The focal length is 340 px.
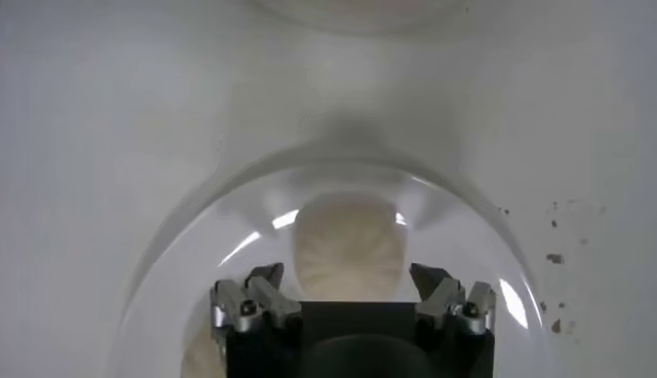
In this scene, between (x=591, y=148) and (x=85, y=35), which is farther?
(x=591, y=148)

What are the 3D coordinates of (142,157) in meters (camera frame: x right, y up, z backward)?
(-0.141, 0.024, -0.248)

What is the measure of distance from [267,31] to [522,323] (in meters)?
0.306

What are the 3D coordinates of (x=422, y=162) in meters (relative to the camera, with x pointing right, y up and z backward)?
(0.072, 0.022, -0.269)

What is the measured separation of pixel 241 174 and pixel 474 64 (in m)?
0.210

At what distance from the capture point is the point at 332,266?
25.1 centimetres

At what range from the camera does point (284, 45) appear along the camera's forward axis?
0.263 metres

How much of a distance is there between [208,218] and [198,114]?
8.1 centimetres

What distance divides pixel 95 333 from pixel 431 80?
1.039ft

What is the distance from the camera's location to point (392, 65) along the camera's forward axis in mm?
271

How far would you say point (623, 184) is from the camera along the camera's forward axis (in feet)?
0.936

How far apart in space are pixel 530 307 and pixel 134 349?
29.7cm

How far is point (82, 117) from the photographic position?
24.6 cm

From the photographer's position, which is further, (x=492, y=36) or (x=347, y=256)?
(x=492, y=36)

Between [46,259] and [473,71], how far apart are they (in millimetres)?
356

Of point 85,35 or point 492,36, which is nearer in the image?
point 85,35

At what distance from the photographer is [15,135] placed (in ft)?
0.791

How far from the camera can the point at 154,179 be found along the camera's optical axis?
248 millimetres

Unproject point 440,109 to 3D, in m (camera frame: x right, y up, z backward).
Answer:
(0.088, 0.066, -0.273)

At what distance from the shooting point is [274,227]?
0.246m

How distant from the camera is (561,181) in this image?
0.280 meters
